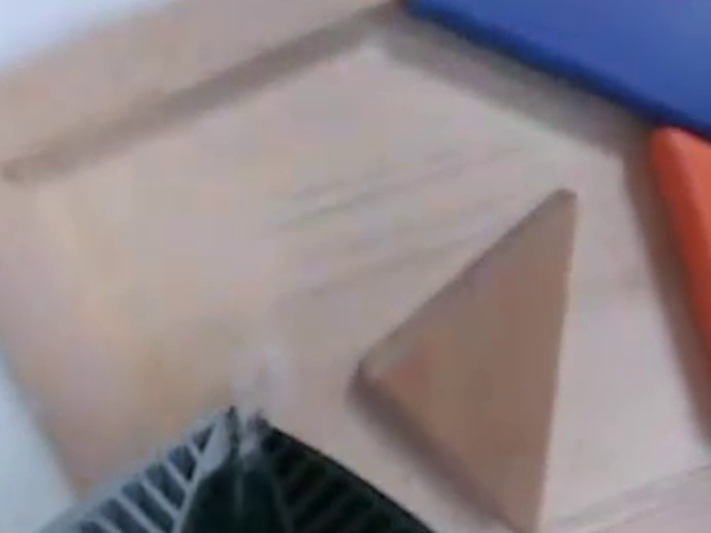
Question: Please estimate how far pixel (x=611, y=386) lies from pixel (x=279, y=64). Report lengths in centimeters. A rough figure will do.
Answer: 6

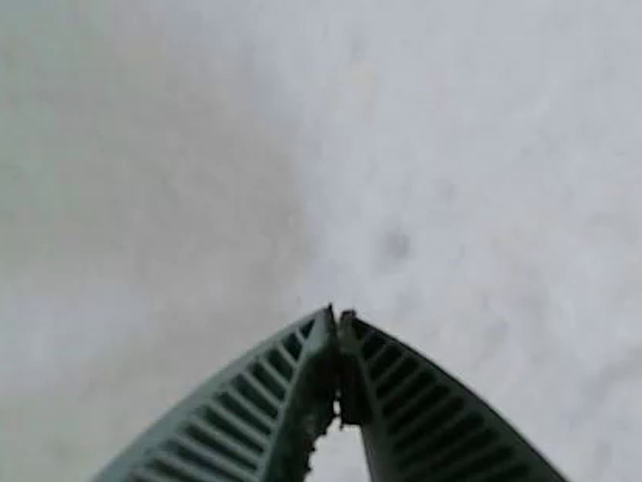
Question: Please estimate how far pixel (x=579, y=344) lies from pixel (x=422, y=182). Report lengths in centimeters. A rough figure will do.
Answer: 5

